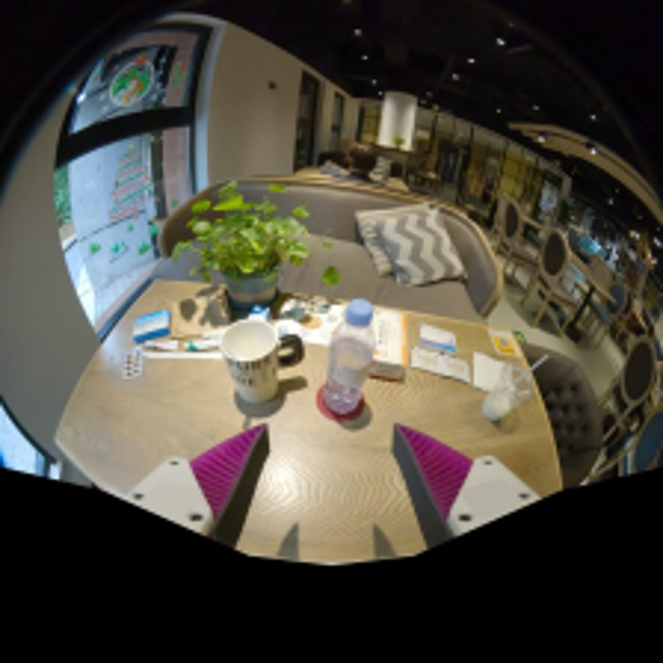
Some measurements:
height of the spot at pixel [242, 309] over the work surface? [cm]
It's 1.9 centimeters up.
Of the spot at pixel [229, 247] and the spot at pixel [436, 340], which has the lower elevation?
The spot at pixel [436, 340] is lower.
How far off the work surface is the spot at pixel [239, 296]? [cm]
It's 5.7 centimeters up.
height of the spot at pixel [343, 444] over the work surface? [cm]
Its height is 0.0 centimeters.
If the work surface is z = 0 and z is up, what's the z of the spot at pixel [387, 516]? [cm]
It's 0.0 centimeters up.
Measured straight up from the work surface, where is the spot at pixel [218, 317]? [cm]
Its height is 1.9 centimeters.
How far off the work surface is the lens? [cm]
It's 40.7 centimeters up.
